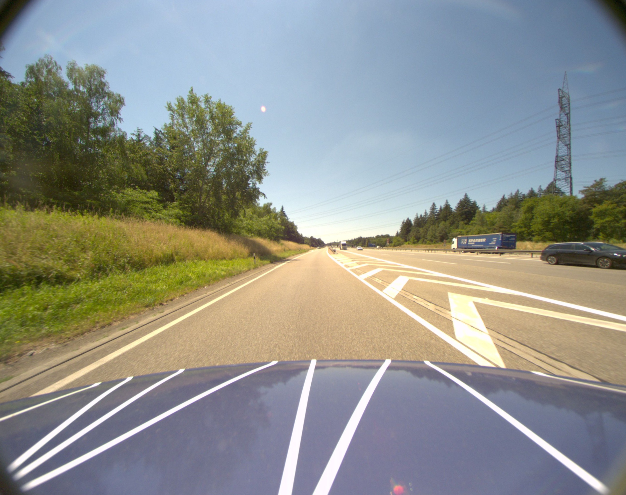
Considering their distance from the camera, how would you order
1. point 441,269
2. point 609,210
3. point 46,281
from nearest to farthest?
1. point 46,281
2. point 441,269
3. point 609,210

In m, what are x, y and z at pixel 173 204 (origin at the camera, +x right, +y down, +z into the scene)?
(-20.54, -6.58, 31.99)

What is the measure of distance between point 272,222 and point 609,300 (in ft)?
146

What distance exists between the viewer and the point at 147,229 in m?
11.4

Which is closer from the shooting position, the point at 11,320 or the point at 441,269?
the point at 11,320

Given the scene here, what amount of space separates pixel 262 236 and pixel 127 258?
38365 mm

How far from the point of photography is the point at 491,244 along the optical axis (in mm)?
43235

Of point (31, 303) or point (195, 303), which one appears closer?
point (31, 303)

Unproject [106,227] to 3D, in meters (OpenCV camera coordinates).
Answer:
(-9.21, -1.01, 9.74)

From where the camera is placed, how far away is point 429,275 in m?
12.8

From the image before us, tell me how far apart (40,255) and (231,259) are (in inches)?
433

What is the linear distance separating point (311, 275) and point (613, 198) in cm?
8484

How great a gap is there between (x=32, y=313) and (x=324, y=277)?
34.8 feet

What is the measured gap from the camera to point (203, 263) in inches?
484

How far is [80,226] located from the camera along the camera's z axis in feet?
27.7

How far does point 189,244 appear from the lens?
12.6 m

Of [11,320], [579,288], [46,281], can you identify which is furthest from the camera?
[579,288]

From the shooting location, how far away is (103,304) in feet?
17.8

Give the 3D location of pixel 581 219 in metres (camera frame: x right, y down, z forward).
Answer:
(71.12, -7.99, 58.45)

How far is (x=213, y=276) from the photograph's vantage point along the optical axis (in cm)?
1108

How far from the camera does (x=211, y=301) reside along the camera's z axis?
23.3ft

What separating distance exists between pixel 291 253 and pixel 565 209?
7402cm

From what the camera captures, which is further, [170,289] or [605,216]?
[605,216]
